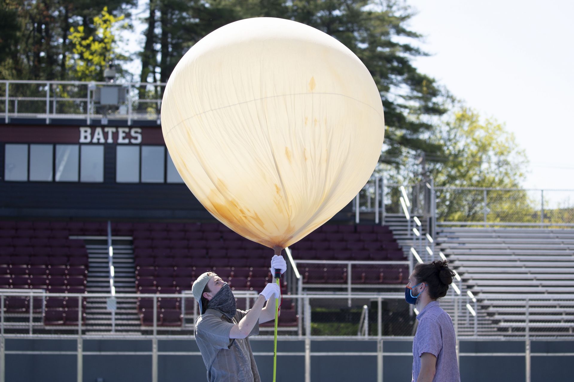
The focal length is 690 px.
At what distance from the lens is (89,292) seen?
55.9 feet

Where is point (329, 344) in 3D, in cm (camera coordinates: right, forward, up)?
(74, 1186, -266)

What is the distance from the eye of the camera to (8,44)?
34.1m

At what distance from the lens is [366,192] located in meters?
25.7

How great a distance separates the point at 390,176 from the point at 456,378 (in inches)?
1436

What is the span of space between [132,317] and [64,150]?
1073 centimetres

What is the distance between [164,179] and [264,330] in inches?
416

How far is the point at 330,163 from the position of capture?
448cm

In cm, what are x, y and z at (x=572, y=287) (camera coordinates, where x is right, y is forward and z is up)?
(702, 1686, -237)

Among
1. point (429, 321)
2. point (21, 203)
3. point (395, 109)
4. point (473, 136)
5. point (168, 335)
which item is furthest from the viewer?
point (473, 136)

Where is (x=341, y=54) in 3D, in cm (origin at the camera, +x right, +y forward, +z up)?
(36, 455, 90)

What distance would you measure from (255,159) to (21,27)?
114 feet

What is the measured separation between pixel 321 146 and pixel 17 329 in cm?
921

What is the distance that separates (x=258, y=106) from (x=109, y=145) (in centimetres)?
1799

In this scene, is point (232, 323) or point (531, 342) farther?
point (531, 342)

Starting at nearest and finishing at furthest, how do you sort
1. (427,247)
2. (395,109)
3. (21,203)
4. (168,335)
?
(168,335) < (427,247) < (21,203) < (395,109)

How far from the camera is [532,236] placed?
1998 centimetres

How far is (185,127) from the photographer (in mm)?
4547

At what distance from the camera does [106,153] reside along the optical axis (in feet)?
70.4

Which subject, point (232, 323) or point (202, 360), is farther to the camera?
point (202, 360)

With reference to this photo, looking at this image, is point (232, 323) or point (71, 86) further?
point (71, 86)

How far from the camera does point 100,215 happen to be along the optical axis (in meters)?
21.3

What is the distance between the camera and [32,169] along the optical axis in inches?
839
